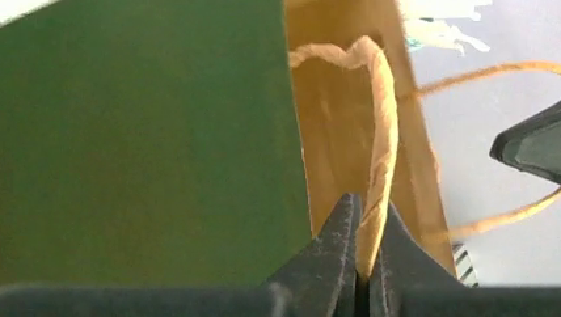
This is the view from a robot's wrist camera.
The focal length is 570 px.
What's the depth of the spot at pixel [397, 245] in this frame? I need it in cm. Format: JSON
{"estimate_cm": 10.2}

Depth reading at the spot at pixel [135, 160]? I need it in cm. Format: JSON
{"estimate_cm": 26.4}

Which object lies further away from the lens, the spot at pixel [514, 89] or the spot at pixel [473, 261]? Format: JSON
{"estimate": "spot at pixel [473, 261]"}

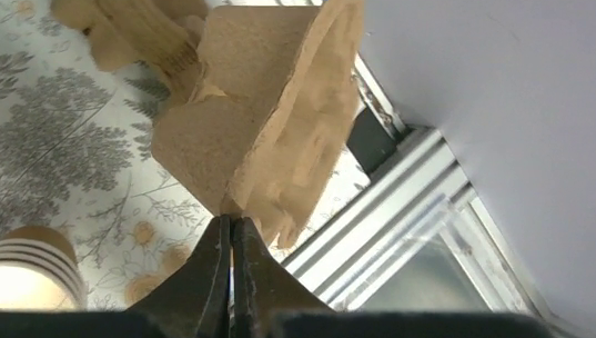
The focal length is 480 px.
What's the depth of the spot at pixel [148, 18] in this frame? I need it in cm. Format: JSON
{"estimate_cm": 29.2}

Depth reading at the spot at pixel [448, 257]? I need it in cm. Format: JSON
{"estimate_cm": 53.7}

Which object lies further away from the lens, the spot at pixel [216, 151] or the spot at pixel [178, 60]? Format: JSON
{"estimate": "spot at pixel [178, 60]"}

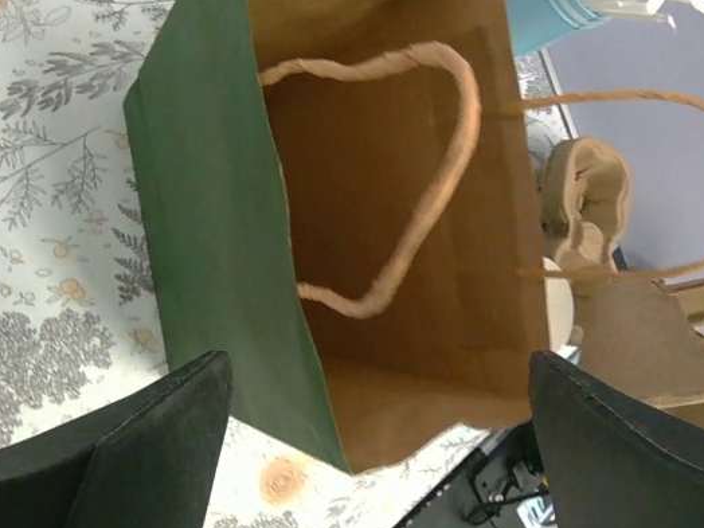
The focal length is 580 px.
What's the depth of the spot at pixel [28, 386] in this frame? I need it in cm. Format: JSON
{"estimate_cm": 39.1}

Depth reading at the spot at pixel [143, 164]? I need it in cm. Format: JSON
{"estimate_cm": 39.4}

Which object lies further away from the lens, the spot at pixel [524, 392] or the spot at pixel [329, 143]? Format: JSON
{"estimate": "spot at pixel [329, 143]"}

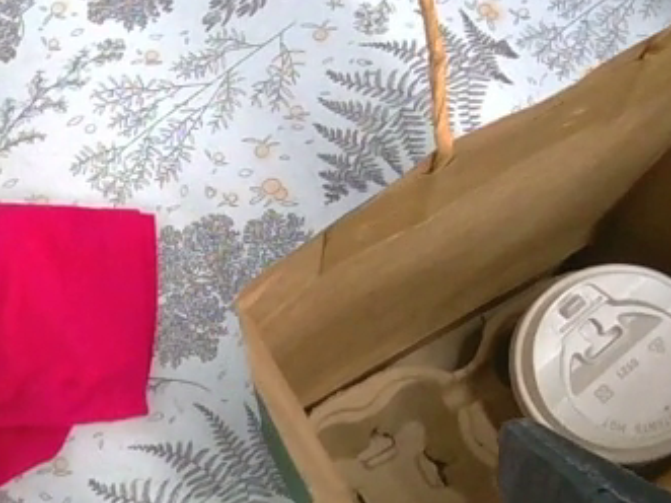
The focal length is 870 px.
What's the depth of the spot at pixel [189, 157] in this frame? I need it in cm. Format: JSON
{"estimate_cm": 53.4}

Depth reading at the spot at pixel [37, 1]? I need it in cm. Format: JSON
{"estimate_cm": 56.6}

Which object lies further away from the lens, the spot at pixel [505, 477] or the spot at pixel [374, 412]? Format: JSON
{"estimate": "spot at pixel [374, 412]"}

